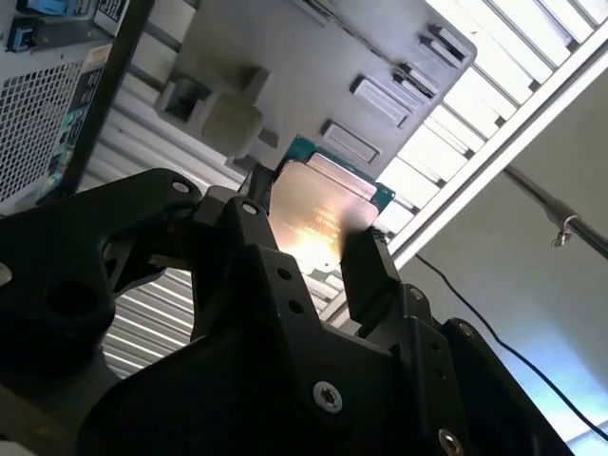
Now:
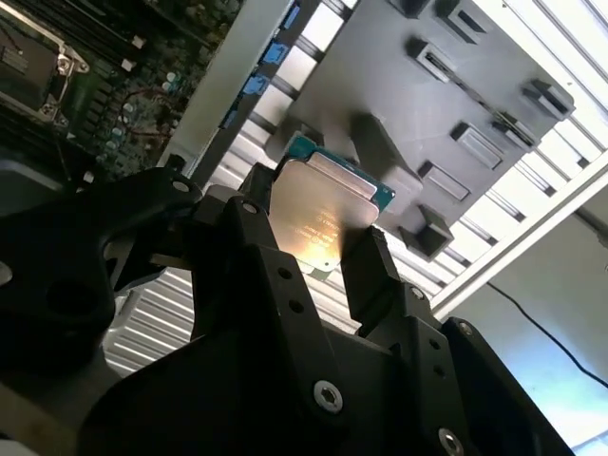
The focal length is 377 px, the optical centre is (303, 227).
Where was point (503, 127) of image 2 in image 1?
[399, 78]
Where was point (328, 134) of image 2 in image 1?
[218, 91]
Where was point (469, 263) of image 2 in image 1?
[394, 234]
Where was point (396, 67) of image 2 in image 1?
[277, 12]
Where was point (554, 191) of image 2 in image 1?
[473, 153]
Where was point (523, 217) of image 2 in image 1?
[444, 183]
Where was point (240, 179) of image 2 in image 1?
[136, 142]
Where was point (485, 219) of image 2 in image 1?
[404, 186]
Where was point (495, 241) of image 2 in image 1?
[418, 210]
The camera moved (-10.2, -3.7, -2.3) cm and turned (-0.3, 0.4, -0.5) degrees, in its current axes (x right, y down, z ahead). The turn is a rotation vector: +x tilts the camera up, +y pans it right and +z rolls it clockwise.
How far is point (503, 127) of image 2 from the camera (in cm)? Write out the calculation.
In image 1: (399, 78)
Lens distortion: small
Without the rotation = (399, 78) rotated by (0.3, -0.4, 0.5) degrees = (398, 77)
Shift in x = 398 - 503 = -105 px
Pixels from centre = 398 - 303 = 95 px
Depth = (focal length × move right - pixels from centre × move ahead) / shift = (377 × (-10.2) - 95 × (-2.3)) / (-105) = (-3845.4 - (-218.5)) / (-105) = -3626.9 / (-105) = 34.5 cm
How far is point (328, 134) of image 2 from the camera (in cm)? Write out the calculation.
In image 1: (218, 91)
Lens distortion: small
Without the rotation = (218, 91) rotated by (0.3, -0.4, 0.5) degrees = (216, 88)
Shift in x = 216 - 328 = -112 px
Pixels from centre = 216 - 303 = -87 px
Depth = (focal length × move right - pixels from centre × move ahead) / shift = (377 × (-10.2) - (-87) × (-2.3)) / (-112) = (-3845.4 - 200.1) / (-112) = -4045.5 / (-112) = 36.1 cm
